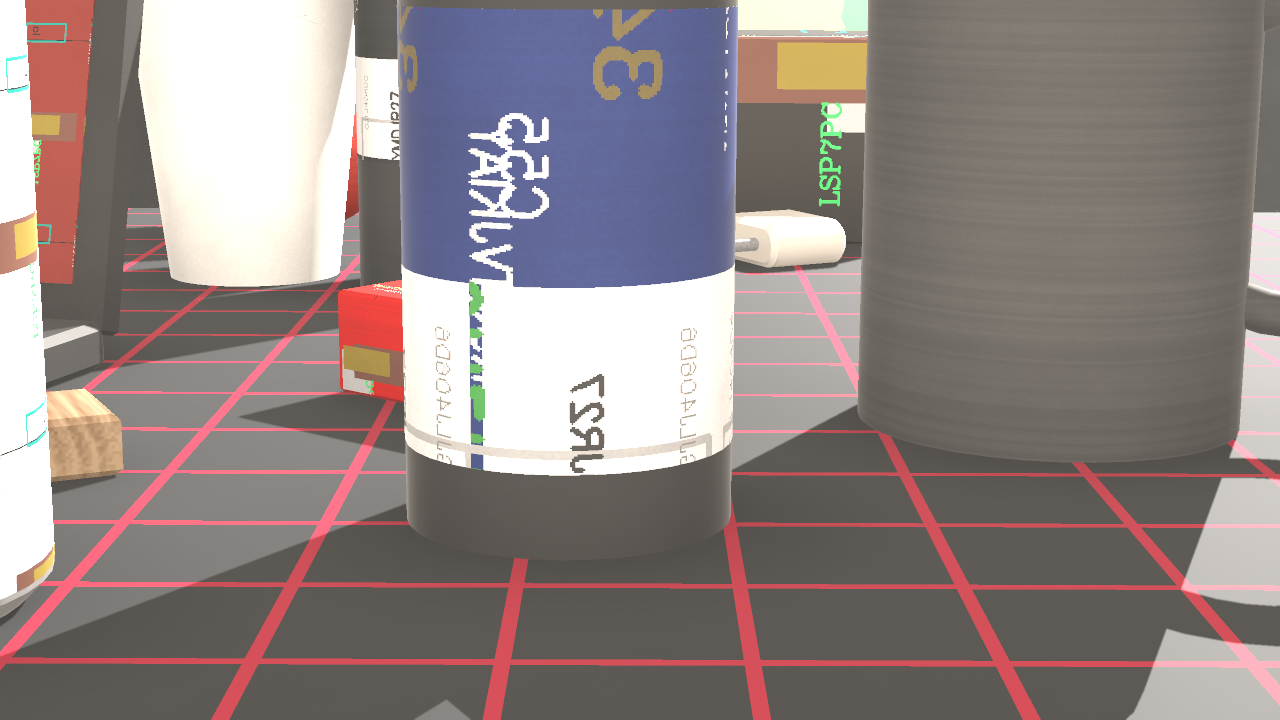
Distance of the surface at column 1215, row 478 from the lens? (Unit: centimeters)
40.4 cm
Distance of the charger at column 787, row 238 from the lens? (Unit: centimeters)
66.6 cm
Distance of the surface at column 851, row 87 from the lens? (Unit: centimeters)
71.5 cm
Distance of the surface at column 530, row 522 from the lens? (Unit: centimeters)
34.7 cm
